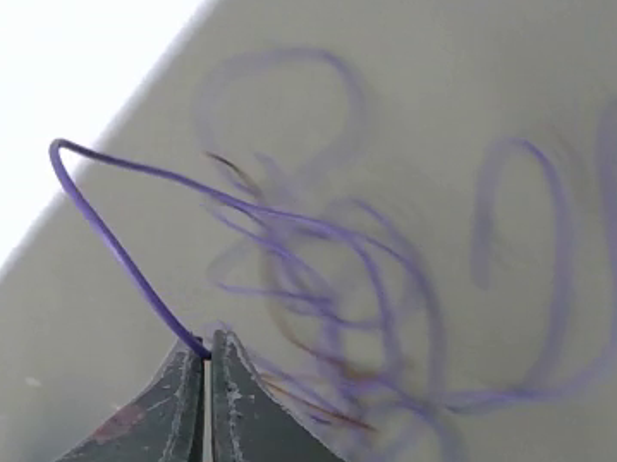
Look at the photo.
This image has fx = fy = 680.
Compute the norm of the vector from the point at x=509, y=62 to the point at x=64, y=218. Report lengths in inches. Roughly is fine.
It comes to 15 in.
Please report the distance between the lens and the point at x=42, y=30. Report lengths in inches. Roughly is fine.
Approximately 18 in.
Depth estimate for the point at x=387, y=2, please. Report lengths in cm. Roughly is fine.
36 cm from the camera.
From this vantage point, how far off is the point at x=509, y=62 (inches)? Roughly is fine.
12 in, roughly.
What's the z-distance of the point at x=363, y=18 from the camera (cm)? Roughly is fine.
It's about 37 cm away.
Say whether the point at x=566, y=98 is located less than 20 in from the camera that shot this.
yes
